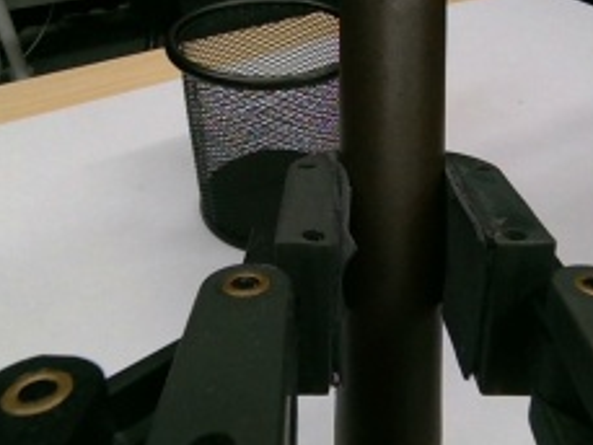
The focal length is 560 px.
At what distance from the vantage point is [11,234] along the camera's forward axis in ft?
0.990

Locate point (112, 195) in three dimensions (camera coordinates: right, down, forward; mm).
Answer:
(-101, -15, 324)

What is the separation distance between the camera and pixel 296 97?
226mm

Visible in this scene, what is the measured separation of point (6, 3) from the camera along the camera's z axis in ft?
4.943

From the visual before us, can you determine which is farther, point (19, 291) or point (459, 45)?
point (459, 45)

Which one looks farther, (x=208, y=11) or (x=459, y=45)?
(x=459, y=45)

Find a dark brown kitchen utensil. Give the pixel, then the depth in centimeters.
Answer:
[392, 125], 8.3 centimeters

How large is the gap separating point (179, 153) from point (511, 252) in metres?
0.299

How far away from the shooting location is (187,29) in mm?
260

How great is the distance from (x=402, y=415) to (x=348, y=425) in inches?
0.44

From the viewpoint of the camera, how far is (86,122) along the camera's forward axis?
1.246 feet

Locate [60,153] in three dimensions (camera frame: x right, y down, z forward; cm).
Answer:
(-14.2, -4.2, 35.4)

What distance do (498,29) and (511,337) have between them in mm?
472

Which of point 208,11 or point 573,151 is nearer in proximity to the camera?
point 208,11

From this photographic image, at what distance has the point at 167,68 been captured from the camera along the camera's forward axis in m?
0.472

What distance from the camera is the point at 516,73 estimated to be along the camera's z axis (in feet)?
1.390

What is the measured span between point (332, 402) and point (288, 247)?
16.6 centimetres

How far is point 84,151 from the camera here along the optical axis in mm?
355

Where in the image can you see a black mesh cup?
[257, 86]
